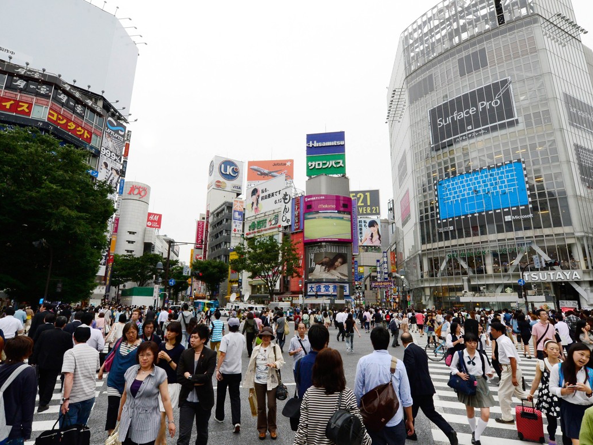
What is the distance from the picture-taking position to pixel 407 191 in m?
57.5

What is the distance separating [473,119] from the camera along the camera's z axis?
149 ft

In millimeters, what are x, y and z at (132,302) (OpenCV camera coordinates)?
(-20394, 9961, 41827)

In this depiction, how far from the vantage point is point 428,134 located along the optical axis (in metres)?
50.7

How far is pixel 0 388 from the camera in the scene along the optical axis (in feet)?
11.4

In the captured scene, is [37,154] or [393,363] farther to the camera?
[37,154]

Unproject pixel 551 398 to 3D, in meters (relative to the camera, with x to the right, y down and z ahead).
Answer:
(3.83, 2.64, 5.05)

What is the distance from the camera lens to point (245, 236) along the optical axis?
70508mm

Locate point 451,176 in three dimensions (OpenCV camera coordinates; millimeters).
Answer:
(21130, -6252, 45890)

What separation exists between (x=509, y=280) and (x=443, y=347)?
31.1 m

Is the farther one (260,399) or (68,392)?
(260,399)

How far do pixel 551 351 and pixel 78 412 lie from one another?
6.64 meters

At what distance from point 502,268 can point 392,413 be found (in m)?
44.3

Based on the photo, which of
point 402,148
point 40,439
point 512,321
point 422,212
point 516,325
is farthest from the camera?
point 402,148

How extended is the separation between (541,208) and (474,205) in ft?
23.2

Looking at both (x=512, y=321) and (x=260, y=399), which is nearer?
(x=260, y=399)

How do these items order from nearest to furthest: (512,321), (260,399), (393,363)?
(393,363) → (260,399) → (512,321)

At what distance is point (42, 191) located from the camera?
18.1 meters

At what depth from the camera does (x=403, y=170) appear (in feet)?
200

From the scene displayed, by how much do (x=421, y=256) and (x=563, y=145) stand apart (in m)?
21.5

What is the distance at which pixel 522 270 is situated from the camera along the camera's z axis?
38476 mm

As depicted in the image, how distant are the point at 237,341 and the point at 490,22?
57761mm

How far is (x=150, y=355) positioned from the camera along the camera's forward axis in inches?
145
